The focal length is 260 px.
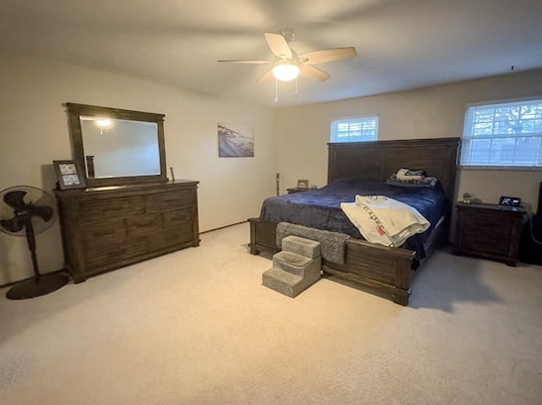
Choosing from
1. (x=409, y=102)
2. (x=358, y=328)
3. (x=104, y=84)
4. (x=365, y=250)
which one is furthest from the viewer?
(x=409, y=102)

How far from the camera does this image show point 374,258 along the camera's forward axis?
8.34 feet

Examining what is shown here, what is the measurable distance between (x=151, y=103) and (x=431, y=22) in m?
3.41

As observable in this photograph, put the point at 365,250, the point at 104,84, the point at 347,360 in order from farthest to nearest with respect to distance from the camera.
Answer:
the point at 104,84, the point at 365,250, the point at 347,360

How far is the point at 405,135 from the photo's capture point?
4276mm

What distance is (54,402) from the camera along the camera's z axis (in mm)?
1451

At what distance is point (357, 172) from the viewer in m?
4.70

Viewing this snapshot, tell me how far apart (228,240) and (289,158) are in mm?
2500

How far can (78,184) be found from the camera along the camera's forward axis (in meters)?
2.94

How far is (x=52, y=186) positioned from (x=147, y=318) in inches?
79.0

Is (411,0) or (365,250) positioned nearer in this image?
(411,0)

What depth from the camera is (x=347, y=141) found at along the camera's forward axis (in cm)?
496

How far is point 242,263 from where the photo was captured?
3.32 metres

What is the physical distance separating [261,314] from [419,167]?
339cm

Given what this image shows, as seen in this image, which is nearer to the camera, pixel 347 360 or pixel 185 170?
pixel 347 360

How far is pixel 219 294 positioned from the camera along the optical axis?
258 cm

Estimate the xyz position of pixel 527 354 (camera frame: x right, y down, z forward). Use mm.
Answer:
(1731, 1027, 1811)

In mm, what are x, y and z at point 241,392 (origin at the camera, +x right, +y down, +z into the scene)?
(-172, 1098, 1528)

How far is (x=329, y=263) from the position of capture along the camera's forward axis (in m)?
2.86

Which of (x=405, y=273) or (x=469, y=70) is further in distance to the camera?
(x=469, y=70)

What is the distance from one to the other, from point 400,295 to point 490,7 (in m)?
2.34

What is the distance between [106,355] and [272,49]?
2553 millimetres

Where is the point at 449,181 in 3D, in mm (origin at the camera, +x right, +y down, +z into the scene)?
(2619, -319, 3872)
